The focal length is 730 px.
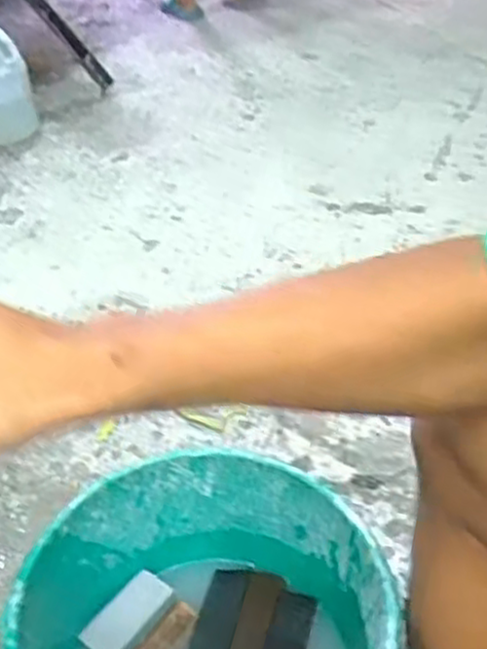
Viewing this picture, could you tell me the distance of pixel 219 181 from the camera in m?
1.590

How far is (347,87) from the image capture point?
2.001 metres

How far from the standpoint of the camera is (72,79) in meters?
1.967

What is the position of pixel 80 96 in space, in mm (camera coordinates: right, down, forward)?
(-437, -610, 1917)

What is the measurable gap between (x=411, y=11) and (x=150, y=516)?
216.9 centimetres

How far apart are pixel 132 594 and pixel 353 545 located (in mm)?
217

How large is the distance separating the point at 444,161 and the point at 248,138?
0.462m

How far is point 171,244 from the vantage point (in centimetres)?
138.2

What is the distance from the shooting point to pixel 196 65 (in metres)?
2.142

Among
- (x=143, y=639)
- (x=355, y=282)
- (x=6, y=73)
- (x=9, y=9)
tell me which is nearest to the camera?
(x=355, y=282)

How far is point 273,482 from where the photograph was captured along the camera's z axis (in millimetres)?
646

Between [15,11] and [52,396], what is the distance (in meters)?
2.493

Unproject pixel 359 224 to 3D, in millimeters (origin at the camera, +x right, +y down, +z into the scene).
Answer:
(224, -194, 1400)

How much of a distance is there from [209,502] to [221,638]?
0.116 metres

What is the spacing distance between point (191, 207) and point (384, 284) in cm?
121.6

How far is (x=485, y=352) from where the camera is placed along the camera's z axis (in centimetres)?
33.3

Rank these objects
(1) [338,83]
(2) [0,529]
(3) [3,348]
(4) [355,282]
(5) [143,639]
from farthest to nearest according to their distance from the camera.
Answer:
(1) [338,83] > (2) [0,529] > (5) [143,639] > (4) [355,282] > (3) [3,348]

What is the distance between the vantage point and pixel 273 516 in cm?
66.7

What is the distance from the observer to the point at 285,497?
0.646 metres

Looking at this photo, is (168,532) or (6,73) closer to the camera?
(168,532)

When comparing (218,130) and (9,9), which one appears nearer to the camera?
(218,130)

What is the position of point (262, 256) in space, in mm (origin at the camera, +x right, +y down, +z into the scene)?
(36, -128, 1363)

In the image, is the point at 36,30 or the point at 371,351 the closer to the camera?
the point at 371,351
